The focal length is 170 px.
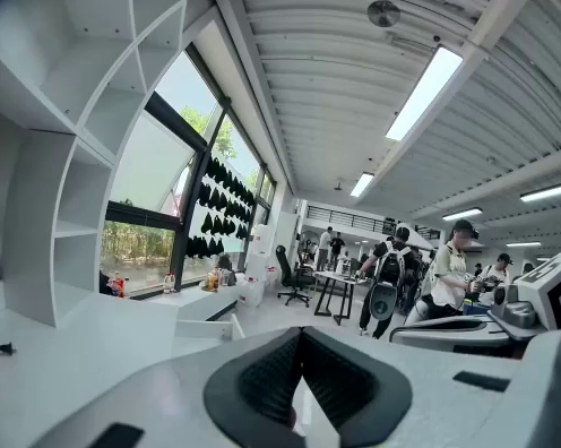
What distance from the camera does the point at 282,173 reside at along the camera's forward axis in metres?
3.838

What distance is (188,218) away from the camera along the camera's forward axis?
163.7 cm

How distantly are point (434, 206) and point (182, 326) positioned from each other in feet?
17.249

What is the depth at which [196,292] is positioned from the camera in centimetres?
169.1

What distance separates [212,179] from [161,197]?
753mm

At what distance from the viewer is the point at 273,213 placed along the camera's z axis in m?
4.234

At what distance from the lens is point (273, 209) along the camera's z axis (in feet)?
13.967

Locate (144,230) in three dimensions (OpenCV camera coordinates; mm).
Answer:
(-1163, 25, 1280)

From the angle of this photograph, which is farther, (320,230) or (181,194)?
(320,230)

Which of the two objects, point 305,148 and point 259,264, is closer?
point 259,264

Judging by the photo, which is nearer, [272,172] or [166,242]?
[166,242]

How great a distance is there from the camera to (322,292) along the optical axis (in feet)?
8.964

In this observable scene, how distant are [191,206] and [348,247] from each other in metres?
4.624

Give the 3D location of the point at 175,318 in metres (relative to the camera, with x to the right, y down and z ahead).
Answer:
(-0.397, 0.338, 0.533)

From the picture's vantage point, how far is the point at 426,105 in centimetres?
114.0

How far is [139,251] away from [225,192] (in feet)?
4.598

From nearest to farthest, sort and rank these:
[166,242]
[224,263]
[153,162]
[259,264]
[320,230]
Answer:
[153,162] → [166,242] → [224,263] → [259,264] → [320,230]

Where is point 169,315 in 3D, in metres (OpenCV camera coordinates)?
(-0.430, 0.330, 0.540)

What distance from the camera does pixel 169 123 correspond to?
1.219m

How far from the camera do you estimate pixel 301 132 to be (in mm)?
2675

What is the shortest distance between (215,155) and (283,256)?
2187 mm

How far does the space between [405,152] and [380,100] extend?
1.066 metres

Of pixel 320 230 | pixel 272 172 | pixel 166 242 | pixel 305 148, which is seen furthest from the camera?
pixel 320 230
